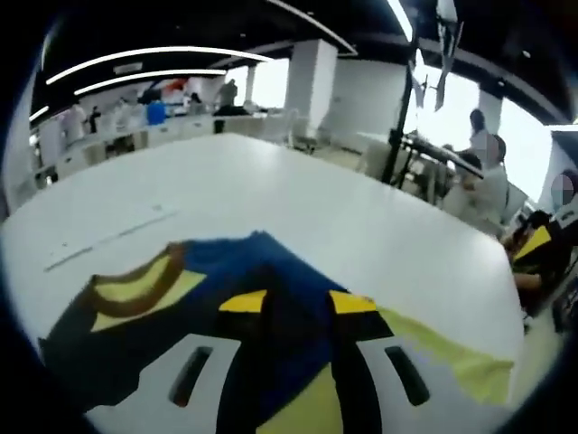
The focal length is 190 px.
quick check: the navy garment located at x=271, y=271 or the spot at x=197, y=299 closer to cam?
the spot at x=197, y=299
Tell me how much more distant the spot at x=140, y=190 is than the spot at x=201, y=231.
roughly 72 millimeters
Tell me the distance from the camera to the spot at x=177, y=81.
roughly 4041 millimeters
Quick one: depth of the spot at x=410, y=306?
roughly 155 millimeters
